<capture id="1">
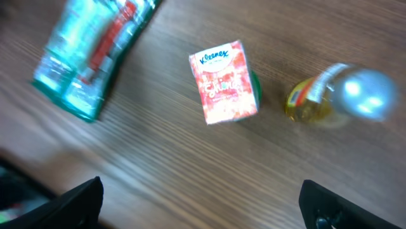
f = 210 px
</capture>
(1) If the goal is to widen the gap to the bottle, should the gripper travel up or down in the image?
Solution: down
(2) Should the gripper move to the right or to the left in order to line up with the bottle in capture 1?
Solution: right
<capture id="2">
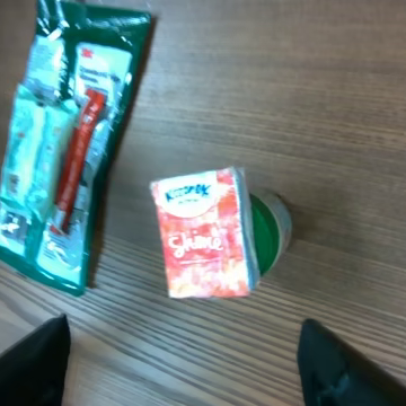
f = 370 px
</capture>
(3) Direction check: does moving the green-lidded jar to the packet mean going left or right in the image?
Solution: left
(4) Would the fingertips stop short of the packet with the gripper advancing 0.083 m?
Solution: yes
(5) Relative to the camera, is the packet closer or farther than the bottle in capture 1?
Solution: farther
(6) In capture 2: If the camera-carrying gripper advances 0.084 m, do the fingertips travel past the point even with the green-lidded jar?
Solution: no
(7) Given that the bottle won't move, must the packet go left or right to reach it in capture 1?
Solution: right
